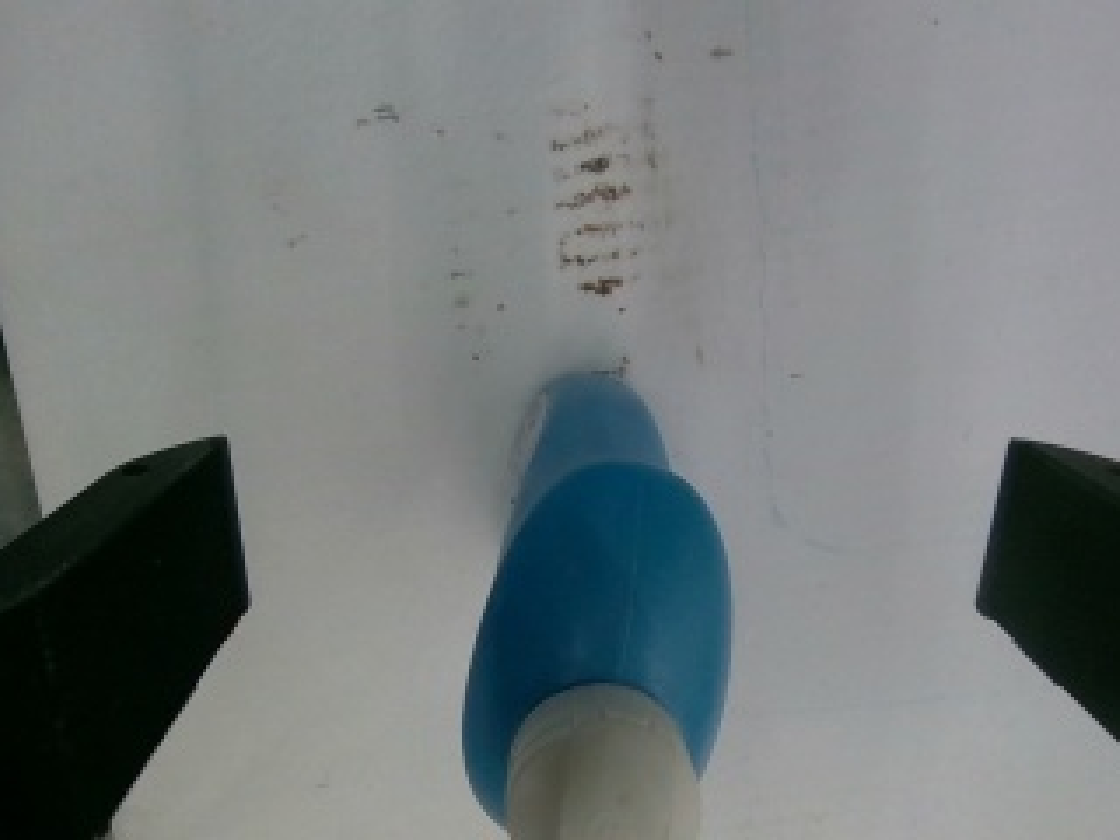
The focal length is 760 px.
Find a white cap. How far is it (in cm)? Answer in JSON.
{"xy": [603, 782], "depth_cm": 12.0}
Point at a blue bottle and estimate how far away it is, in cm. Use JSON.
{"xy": [596, 677], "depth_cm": 13.6}
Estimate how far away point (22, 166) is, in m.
0.28
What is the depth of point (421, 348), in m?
0.29
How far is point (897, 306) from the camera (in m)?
0.29
